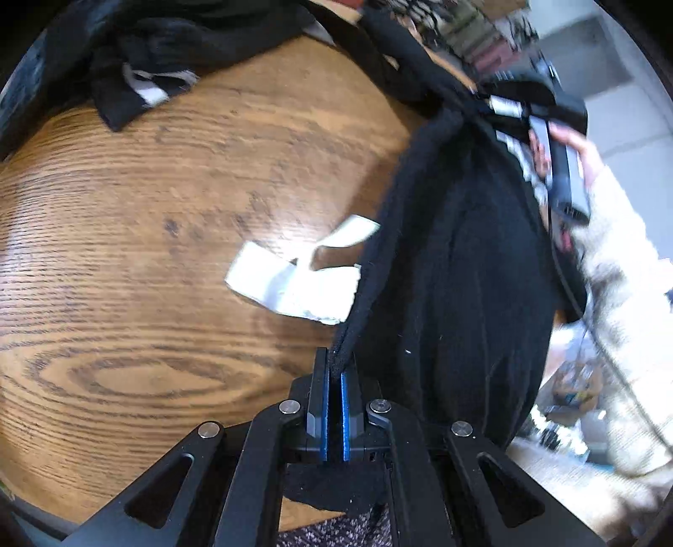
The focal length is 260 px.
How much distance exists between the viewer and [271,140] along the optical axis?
0.476ft

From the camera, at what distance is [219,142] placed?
5.10 inches

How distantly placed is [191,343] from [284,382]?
0.053 metres

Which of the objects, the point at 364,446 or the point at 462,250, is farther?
the point at 462,250

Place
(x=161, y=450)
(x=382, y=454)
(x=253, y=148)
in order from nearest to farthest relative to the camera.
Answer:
(x=382, y=454) < (x=161, y=450) < (x=253, y=148)

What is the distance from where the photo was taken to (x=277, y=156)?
146 mm

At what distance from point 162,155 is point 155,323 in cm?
9.5

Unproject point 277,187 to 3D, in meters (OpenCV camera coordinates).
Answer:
(-0.032, -0.059, 0.144)

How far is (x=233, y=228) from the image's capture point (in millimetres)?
129

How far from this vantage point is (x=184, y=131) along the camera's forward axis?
120mm

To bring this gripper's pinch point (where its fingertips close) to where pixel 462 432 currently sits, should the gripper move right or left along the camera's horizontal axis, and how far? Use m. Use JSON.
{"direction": "right", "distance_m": 0.039}

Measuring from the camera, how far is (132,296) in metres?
0.101

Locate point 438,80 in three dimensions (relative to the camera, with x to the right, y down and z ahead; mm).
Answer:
(99, -195, 173)

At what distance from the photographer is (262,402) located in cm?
12.4

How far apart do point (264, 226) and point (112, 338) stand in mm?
102

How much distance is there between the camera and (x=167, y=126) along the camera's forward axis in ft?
0.376

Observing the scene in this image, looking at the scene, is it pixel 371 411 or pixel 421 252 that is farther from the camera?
pixel 421 252

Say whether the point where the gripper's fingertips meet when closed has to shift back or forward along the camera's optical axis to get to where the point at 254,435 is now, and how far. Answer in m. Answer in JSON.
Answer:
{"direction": "back", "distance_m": 0.068}

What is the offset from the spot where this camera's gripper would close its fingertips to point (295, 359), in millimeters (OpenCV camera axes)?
(-20, 4, 5)

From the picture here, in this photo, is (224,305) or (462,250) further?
(462,250)

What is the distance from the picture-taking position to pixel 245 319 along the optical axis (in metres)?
0.127

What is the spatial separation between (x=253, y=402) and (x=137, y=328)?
0.231 feet

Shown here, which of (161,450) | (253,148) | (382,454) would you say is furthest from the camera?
(253,148)

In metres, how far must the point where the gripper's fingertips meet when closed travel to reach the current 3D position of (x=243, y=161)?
0.121

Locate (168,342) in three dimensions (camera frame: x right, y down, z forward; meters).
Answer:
(-0.080, 0.026, 0.107)

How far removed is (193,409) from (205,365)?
0.025 metres

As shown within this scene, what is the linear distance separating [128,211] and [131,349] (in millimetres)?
71
